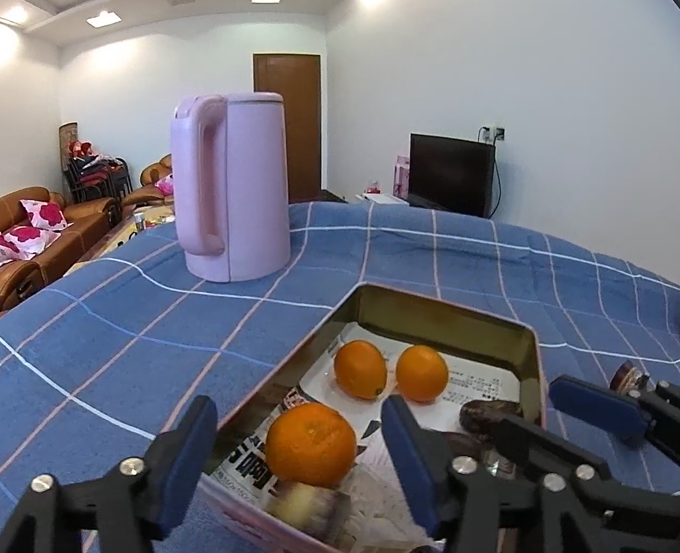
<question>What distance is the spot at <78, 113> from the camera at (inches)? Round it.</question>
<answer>110</answer>
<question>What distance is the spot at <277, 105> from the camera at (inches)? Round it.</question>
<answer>13</answer>
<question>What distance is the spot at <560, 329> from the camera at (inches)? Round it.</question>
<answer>12</answer>
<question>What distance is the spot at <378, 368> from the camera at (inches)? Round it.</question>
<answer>8</answer>
